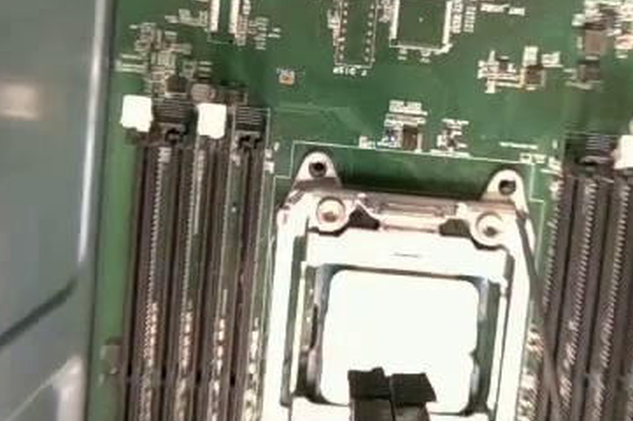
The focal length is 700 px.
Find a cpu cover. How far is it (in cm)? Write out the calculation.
Pixel: (398, 221)
Endpoints: (270, 307), (528, 329)
Span in pixels = sqrt((528 - 270)**2 + (329 - 307)**2) = 259 px
Physical span ~ 7.7 cm
Distance from the camera = focal length * physical span / span in pixels = 700 * 7.7 / 259 = 20.8 cm
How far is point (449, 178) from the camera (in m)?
0.205
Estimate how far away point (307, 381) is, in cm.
20.5
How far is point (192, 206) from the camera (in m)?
0.202
